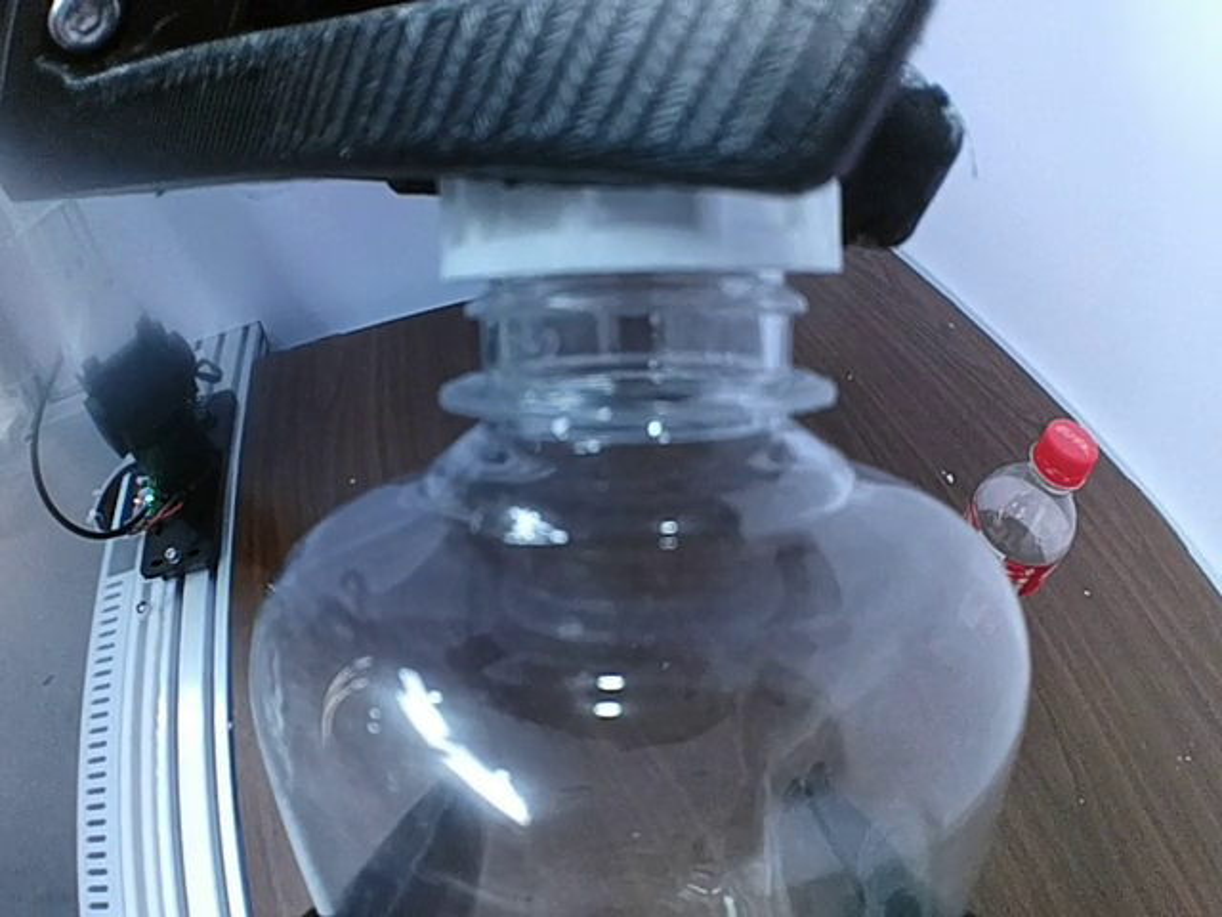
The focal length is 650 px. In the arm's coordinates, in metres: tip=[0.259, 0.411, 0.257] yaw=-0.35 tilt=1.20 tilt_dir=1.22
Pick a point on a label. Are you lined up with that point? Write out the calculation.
Label: pixel (1028, 577)
Spot straight below the gripper: below the image
Offset right in the image ≈ 0.210 m
Offset up in the image ≈ 0.134 m
Image right, in the arm's axes = (cos(yaw), sin(yaw)) = (cos(-0.35), sin(-0.35)) = (0.939, -0.343)
Image up, in the arm's axes = (-sin(yaw), cos(yaw)) = (0.343, 0.939)
Move = offset right × image right + offset up × image up = 0.210 × (0.939, -0.343) + 0.134 × (0.343, 0.939) = (0.243, 0.054) m
New position = tip + move = (0.259, 0.411) + (0.243, 0.054) = (0.502, 0.465) m
Distance to move = √(0.243² + 0.054²) = 0.249 m
Lined up (within 0.02 m)? 0.249 ≥ 0.02, so no
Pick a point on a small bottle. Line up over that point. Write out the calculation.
Small bottle: pixel (1024, 514)
Spot straight below the gripper: below the image
Offset right in the image ≈ 0.198 m
Offset up in the image ≈ 0.151 m
Image right, in the arm's axes = (cos(yaw), sin(yaw)) = (cos(-0.35), sin(-0.35)) = (0.939, -0.343)
Image up, in the arm's axes = (-sin(yaw), cos(yaw)) = (0.343, 0.939)
Move = offset right × image right + offset up × image up = 0.198 × (0.939, -0.343) + 0.151 × (0.343, 0.939) = (0.238, 0.074) m
New position = tip + move = (0.259, 0.411) + (0.238, 0.074) = (0.497, 0.485) m
Distance to move = √(0.238² + 0.074²) = 0.249 m
Lined up already (within 0.02 m)? 0.249 ≥ 0.02, so no
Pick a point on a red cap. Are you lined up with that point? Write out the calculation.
Red cap: pixel (1066, 453)
Spot straight below the gripper: below the image
Offset right in the image ≈ 0.203 m
Offset up in the image ≈ 0.152 m
Image right, in the arm's axes = (cos(yaw), sin(yaw)) = (cos(-0.35), sin(-0.35)) = (0.939, -0.343)
Image up, in the arm's axes = (-sin(yaw), cos(yaw)) = (0.343, 0.939)
Move = offset right × image right + offset up × image up = 0.203 × (0.939, -0.343) + 0.152 × (0.343, 0.939) = (0.243, 0.073) m
New position = tip + move = (0.259, 0.411) + (0.243, 0.073) = (0.502, 0.484) m
Distance to move = √(0.243² + 0.073²) = 0.254 m
Lined up (within 0.02 m)? 0.254 ≥ 0.02, so no
